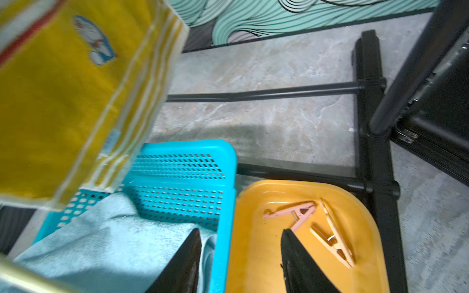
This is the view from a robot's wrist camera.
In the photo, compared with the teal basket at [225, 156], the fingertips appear lower.
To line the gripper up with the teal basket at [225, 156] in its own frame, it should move 1 inch left and 1 inch down.
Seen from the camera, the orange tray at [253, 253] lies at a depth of 10 inches.
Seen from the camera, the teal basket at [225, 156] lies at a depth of 9 inches.
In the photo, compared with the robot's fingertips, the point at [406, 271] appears lower.
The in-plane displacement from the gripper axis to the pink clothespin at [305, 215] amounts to 4 inches right and 4 inches down.
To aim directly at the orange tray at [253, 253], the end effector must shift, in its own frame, down.
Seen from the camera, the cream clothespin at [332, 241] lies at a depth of 9 inches.
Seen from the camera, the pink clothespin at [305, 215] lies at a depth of 9 inches.
